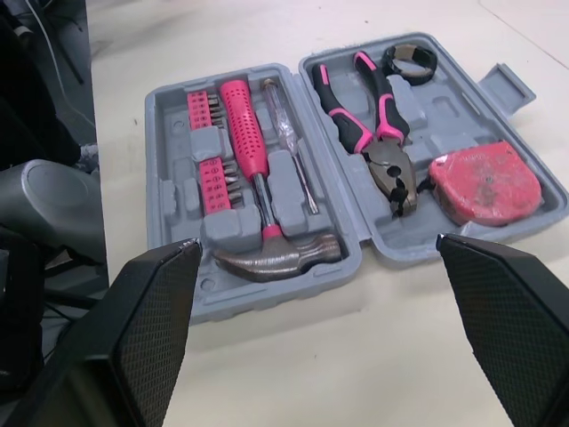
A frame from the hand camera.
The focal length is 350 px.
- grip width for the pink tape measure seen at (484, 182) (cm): 5.8
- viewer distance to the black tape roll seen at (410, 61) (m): 0.299
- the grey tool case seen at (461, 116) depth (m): 0.255
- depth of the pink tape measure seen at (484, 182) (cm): 21.1
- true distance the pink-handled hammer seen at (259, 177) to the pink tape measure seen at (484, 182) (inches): 5.5
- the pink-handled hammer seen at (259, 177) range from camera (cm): 23.8
